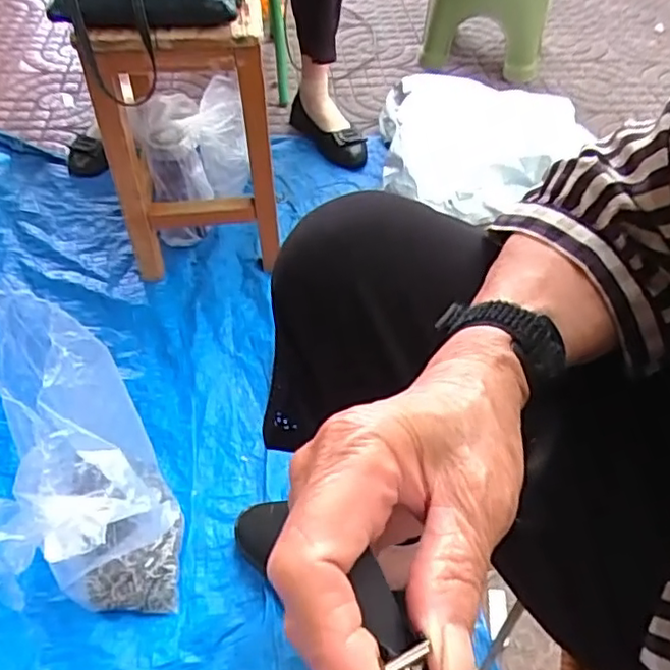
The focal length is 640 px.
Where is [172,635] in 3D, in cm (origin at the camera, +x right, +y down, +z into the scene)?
(-16.8, 31.2, 65.9)

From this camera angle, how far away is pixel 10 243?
3.409 ft

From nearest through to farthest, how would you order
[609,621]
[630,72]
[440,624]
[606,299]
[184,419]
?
1. [440,624]
2. [606,299]
3. [609,621]
4. [184,419]
5. [630,72]

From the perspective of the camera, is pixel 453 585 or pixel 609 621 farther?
pixel 609 621

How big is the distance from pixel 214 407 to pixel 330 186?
507 mm

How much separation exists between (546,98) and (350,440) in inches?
49.39

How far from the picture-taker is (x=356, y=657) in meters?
0.154

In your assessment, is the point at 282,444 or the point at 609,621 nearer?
the point at 609,621

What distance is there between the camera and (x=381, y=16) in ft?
5.169

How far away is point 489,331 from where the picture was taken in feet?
0.865

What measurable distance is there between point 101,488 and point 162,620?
20.7 cm

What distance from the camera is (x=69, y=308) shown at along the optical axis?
37.32 inches

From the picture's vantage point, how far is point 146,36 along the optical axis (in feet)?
2.365

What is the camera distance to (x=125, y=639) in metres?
0.649

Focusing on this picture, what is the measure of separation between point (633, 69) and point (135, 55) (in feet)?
3.859

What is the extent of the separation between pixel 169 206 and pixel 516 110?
2.268 ft

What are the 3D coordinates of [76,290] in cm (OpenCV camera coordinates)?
(-39.5, -6.8, 97.3)

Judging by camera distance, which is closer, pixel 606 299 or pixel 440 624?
pixel 440 624

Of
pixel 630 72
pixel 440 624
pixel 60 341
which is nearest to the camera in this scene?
pixel 440 624

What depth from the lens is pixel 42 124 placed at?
50.11 inches

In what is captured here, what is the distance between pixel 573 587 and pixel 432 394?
230mm

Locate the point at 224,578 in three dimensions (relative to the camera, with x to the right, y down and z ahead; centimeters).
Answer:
(-12.2, 27.0, 70.4)

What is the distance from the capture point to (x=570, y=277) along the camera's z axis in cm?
30.3
